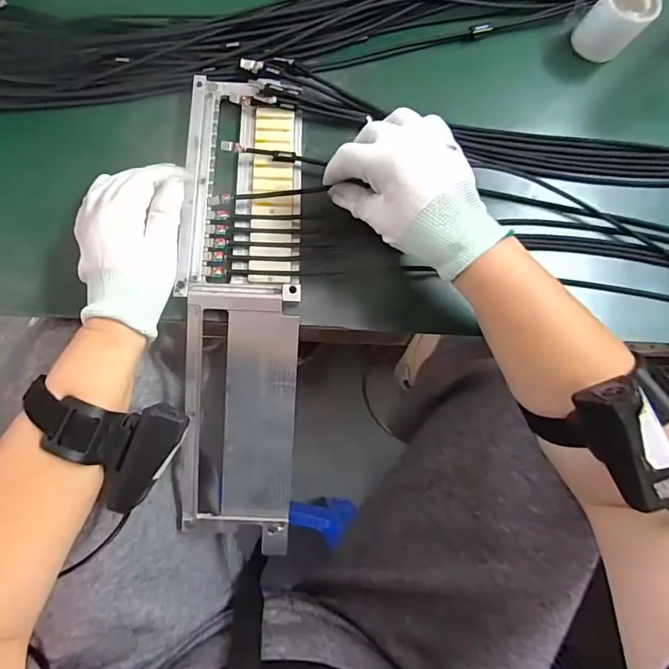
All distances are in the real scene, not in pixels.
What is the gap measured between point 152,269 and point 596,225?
375mm

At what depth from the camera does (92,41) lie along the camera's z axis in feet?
1.17

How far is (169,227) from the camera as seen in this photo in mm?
321

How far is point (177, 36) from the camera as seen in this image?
37.4 cm

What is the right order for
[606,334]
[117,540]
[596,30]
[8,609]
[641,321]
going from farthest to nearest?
1. [641,321]
2. [596,30]
3. [117,540]
4. [606,334]
5. [8,609]

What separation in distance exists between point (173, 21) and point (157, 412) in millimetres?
355

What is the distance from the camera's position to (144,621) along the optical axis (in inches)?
14.96

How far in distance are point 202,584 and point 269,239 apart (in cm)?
30.3

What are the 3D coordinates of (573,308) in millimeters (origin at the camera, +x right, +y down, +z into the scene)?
(148, -21, 325)

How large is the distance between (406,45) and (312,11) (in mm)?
97

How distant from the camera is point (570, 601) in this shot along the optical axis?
42.2 centimetres

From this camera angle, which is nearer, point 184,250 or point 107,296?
point 107,296

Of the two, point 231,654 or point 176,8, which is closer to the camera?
point 231,654

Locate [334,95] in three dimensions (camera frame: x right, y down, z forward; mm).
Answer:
(-1, -216, 391)

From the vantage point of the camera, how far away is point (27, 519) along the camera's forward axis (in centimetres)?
27.1

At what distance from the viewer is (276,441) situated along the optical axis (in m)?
0.39

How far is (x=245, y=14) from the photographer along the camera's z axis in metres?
0.39

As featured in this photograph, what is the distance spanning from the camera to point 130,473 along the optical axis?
1.027 feet

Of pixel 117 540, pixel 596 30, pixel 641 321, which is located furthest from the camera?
pixel 641 321

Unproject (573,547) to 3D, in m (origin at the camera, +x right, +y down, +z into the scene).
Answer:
(0.168, 0.149, 0.403)

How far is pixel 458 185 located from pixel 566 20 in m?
0.27

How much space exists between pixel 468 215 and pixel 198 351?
22.1 cm

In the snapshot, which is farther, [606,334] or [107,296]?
[606,334]
